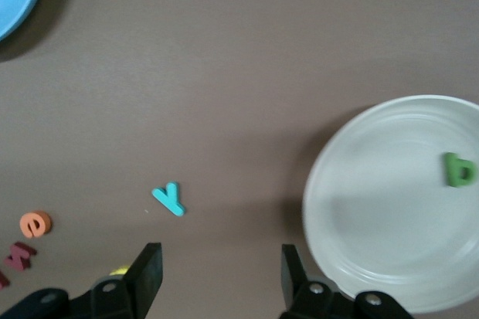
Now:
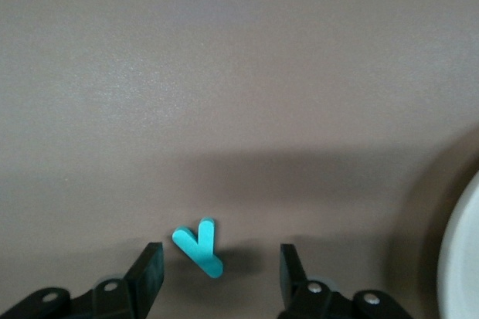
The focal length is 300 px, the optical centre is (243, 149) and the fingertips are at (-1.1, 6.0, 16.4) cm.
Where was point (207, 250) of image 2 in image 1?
[173, 200]
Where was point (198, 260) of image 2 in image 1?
[168, 206]
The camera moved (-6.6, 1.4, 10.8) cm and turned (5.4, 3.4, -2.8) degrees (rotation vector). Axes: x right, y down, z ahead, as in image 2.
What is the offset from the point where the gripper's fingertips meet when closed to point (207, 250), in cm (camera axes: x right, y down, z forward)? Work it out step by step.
In image 1: (173, 200)
Lens distortion: small
With the camera's turn undone = (173, 200) rotated by (-5.4, -3.4, 2.8) degrees = (149, 227)
Disparity in x = 149 - 207 = -58 px
Pixels from centre = 149 - 243 = -94 px
Depth = (focal length × move right - pixels from centre × move ahead) / disparity = (300 × (-6.6) - (-94) × 10.8) / (-58) = (-1980 - (-1015.2)) / (-58) = -964.8 / (-58) = 16.6 cm
Right of the camera = (x - centre x) × depth / focal length = (207 - 243) × 16.6 / 300 = -2.0 cm
Down from the camera = (y - centre y) × depth / focal length = (250 - 149) × 16.6 / 300 = 5.6 cm
Offset = (right, down, depth) - fingertips = (-2.0, 5.6, 16.6) - (-1.1, 6.0, 16.4) = (-0.9, -0.4, 0.2) cm
Between the fingers? yes
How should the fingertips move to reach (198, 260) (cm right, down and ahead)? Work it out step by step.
In image 1: (168, 206)
Lens distortion: small
With the camera's turn undone = (168, 206) rotated by (-5.4, -3.4, 2.8) degrees = (143, 233)
Disparity in x = 143 - 198 = -55 px
Pixels from centre = 143 - 243 = -100 px
Depth = (focal length × move right - pixels from centre × move ahead) / disparity = (300 × (-6.6) - (-100) × 10.8) / (-55) = (-1980 - (-1080)) / (-55) = -900 / (-55) = 16.4 cm
Right of the camera = (x - centre x) × depth / focal length = (198 - 243) × 16.4 / 300 = -2.5 cm
Down from the camera = (y - centre y) × depth / focal length = (260 - 149) × 16.4 / 300 = 6.1 cm
Offset = (right, down, depth) - fingertips = (-2.5, 6.1, 16.4) - (-1.1, 6.0, 16.4) = (-1.4, 0.1, 0.0) cm
Between the fingers? yes
